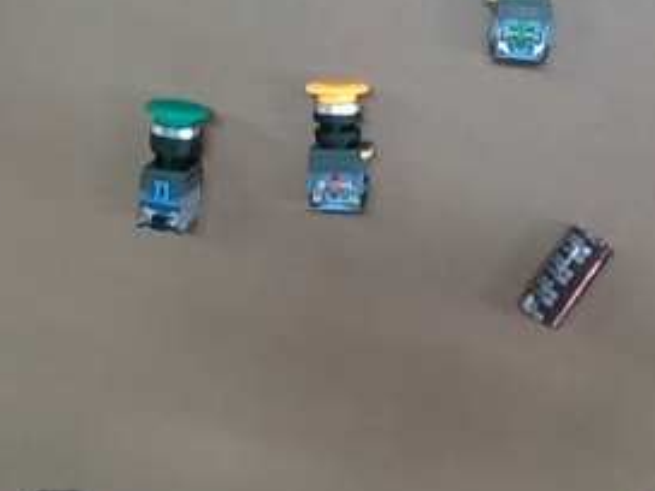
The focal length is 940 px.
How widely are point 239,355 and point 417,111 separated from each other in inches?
7.93

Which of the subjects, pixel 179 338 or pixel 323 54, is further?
pixel 179 338

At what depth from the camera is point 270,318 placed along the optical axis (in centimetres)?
62.8

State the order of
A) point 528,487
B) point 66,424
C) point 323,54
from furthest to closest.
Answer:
point 66,424
point 528,487
point 323,54

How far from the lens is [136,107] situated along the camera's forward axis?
61.0 cm

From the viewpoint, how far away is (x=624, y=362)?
59.8 centimetres

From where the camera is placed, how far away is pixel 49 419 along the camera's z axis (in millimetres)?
668

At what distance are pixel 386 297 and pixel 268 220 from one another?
0.300 feet

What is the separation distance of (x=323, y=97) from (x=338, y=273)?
120 mm

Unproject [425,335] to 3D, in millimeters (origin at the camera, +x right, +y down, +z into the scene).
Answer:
(65, 59, 614)

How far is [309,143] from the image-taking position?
1.962 ft

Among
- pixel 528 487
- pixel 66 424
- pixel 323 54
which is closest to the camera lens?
pixel 323 54

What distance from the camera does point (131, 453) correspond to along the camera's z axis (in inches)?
26.16

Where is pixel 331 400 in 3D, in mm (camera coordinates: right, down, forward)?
(4, 103, 634)

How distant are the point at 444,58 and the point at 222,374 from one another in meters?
0.256

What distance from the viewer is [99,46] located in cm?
60.5

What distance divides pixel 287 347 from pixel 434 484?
0.447 feet

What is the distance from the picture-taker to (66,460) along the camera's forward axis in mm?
673

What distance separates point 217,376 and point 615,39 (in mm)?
340

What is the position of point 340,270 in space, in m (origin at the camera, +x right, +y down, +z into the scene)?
(0.010, 0.016, 0.613)

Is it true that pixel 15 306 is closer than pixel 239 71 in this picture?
No

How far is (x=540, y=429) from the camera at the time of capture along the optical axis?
616mm
